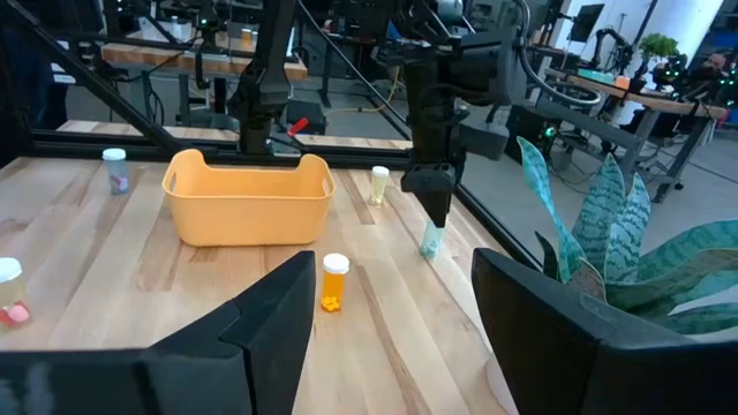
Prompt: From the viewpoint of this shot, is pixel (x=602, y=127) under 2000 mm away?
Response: No

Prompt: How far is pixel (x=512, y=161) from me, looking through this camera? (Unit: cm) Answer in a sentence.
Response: The z-distance from the camera to pixel (x=512, y=161) is 354.0 cm.

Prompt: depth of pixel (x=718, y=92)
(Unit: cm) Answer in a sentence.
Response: The distance from the camera to pixel (x=718, y=92) is 295.6 cm.

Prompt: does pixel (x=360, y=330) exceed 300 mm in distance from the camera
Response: Yes

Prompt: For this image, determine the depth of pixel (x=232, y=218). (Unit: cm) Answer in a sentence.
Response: From the lens, pixel (x=232, y=218) is about 43.7 cm away.

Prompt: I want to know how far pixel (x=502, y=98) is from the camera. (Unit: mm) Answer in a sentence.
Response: The distance from the camera to pixel (x=502, y=98) is 366 mm.

